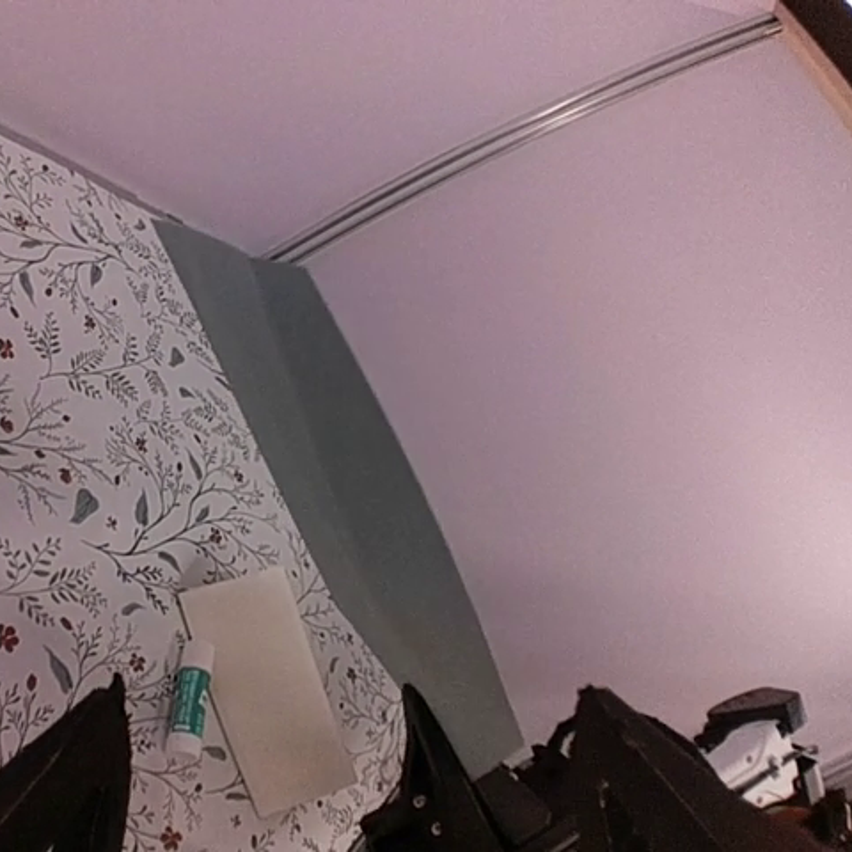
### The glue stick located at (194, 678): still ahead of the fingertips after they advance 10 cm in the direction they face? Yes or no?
Yes.

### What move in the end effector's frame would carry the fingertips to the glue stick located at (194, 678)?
10.8 cm to the left, 24.3 cm down, 20.9 cm forward.

